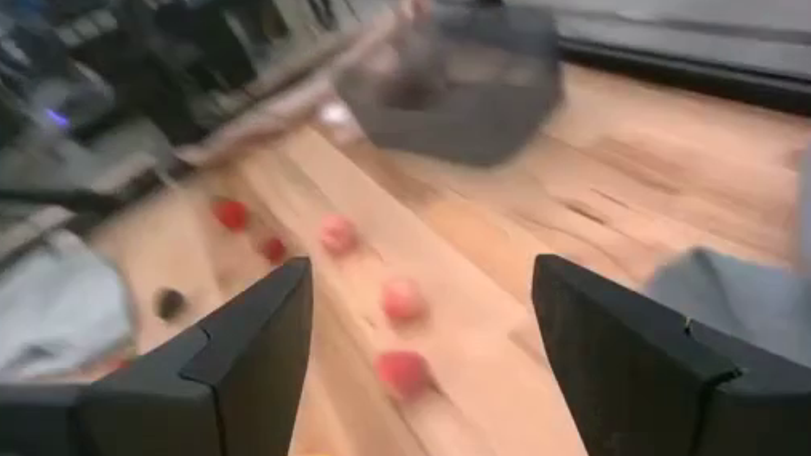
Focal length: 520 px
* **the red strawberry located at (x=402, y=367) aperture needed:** 29 millimeters
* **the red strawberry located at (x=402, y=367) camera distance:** 295 millimeters
